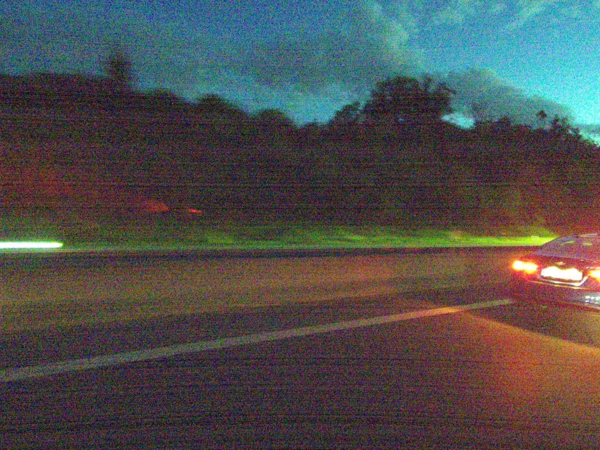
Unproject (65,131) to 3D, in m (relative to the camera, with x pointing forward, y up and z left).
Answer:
(32.89, 7.87, 20.58)

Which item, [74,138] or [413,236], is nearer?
[74,138]

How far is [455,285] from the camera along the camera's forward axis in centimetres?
450

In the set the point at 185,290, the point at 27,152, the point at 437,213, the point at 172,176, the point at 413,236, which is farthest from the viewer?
the point at 437,213

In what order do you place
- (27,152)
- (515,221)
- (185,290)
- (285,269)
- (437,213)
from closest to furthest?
(185,290) → (285,269) → (27,152) → (437,213) → (515,221)

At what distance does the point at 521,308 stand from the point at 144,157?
35.0 m

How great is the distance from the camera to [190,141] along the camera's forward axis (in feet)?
131

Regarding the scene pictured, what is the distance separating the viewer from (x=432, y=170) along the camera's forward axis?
55.2 m

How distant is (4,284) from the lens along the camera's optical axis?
495 centimetres

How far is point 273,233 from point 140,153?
1517cm

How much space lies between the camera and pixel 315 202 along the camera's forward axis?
36.2 meters

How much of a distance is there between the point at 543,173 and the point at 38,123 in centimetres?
8639

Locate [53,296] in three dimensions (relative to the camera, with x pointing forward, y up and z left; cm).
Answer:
(521, -95, 343)

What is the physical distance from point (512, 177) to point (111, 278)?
253ft

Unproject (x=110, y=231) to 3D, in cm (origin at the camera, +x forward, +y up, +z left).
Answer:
(2471, -42, 1255)

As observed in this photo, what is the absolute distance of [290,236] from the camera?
30448 mm

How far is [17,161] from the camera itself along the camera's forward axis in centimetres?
2792

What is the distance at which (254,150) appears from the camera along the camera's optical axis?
143 feet

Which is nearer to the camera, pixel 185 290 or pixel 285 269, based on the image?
pixel 185 290

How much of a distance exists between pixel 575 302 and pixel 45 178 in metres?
28.5

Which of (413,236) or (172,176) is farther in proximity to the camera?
(413,236)

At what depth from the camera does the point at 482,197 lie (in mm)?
48127

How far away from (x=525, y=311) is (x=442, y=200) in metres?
43.4
